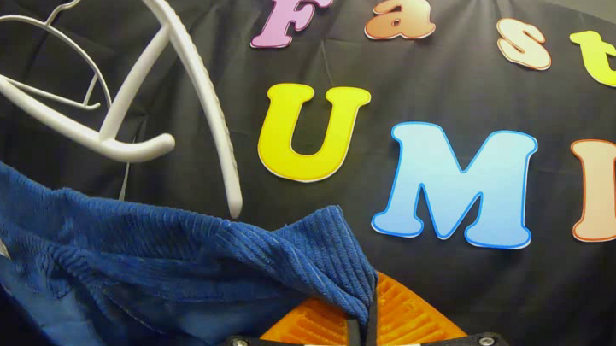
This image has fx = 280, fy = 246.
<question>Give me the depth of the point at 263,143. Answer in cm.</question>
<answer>78.8 cm.</answer>
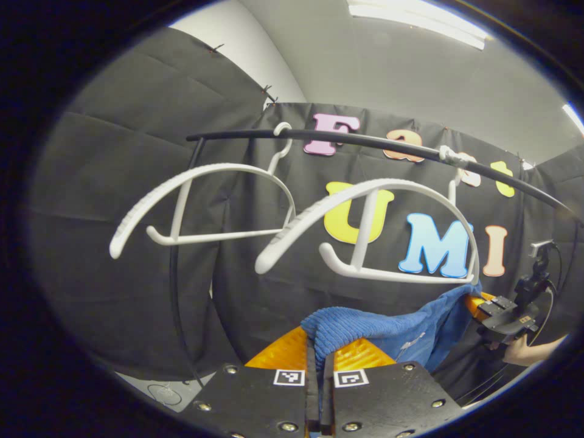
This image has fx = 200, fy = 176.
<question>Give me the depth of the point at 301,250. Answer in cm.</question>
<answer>100.9 cm.</answer>
